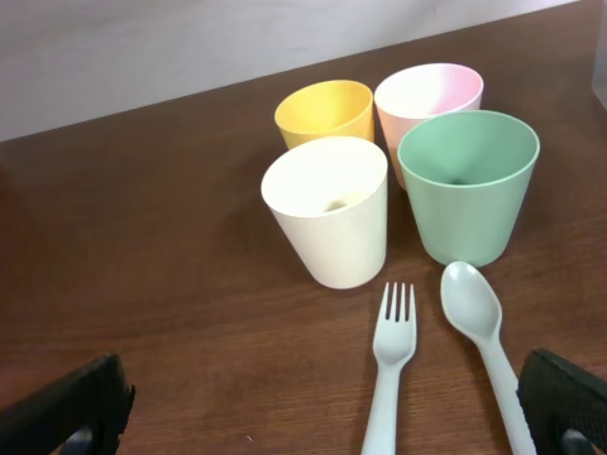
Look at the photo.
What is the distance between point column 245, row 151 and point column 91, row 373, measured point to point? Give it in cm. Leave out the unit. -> 39.3
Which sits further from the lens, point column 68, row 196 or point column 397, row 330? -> point column 68, row 196
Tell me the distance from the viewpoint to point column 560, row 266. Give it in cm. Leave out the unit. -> 25.3
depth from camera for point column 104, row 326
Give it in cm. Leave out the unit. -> 32.7
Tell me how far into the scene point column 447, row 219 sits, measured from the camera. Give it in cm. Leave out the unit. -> 23.2
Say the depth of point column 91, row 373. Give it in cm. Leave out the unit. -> 8.5
